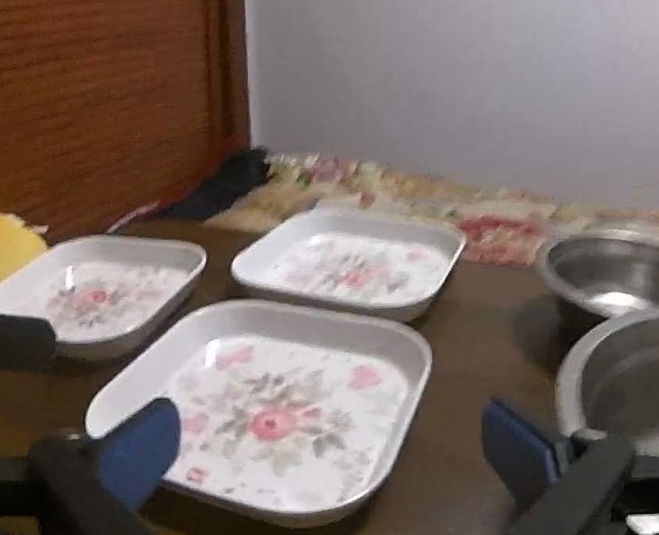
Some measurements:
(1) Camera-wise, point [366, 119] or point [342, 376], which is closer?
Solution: Point [342, 376]
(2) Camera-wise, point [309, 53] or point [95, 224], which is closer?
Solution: Point [95, 224]
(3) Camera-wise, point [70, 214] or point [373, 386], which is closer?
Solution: Point [373, 386]
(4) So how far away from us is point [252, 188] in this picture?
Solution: 132.8 cm
